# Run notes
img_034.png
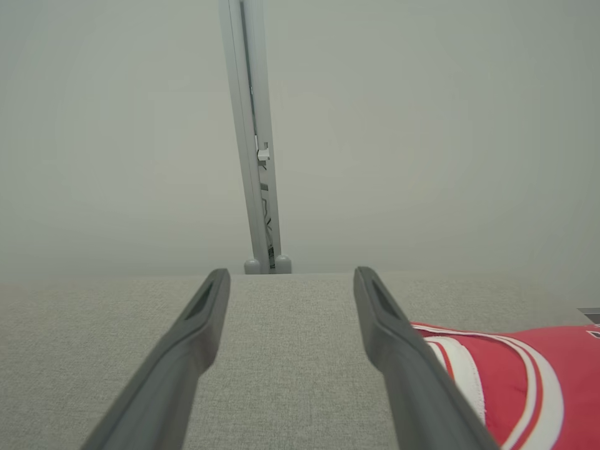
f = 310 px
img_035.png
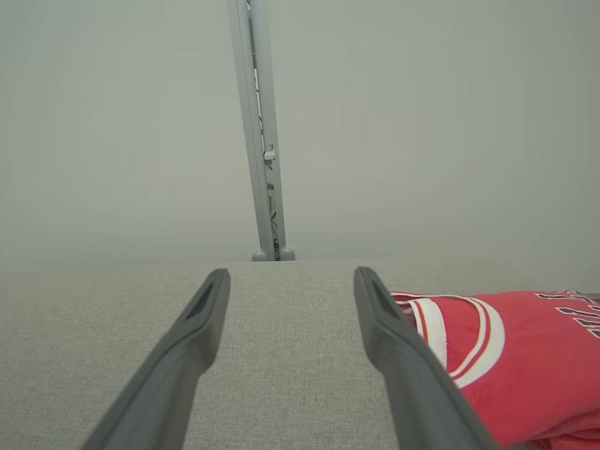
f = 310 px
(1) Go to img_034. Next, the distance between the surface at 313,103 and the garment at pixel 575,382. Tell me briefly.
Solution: Around 56.3 cm, point to point.
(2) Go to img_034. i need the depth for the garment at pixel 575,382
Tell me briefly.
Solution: It's 18.3 cm away.
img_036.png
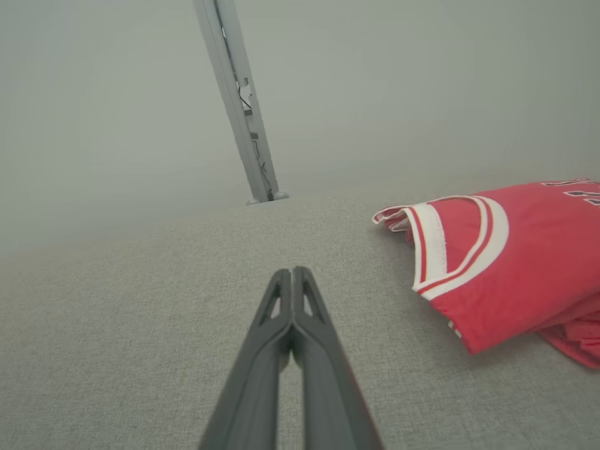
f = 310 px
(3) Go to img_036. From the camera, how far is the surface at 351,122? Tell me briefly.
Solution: It's 70.4 cm away.
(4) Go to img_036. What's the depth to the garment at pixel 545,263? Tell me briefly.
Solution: 19.6 cm from the camera.
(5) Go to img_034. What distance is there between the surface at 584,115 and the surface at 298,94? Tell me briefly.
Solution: Around 53.9 cm.
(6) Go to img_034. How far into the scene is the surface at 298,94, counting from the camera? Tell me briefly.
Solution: The surface at 298,94 sits about 61.1 cm away.
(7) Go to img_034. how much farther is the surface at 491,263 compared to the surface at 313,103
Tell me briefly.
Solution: It's 9.8 cm deeper.
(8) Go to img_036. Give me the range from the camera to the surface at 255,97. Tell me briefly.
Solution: Close to 67.5 cm.
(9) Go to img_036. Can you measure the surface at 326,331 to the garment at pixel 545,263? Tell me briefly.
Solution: Straight line: 19.1 cm.
